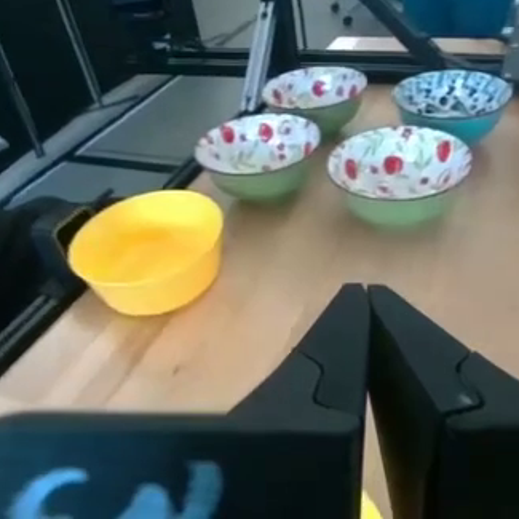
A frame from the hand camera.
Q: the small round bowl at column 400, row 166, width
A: 11.7 centimetres
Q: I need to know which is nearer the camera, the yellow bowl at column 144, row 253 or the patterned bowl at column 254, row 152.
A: the yellow bowl
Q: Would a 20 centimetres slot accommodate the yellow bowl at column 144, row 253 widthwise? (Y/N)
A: Y
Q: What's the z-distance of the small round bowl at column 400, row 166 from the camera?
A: 50.1 centimetres
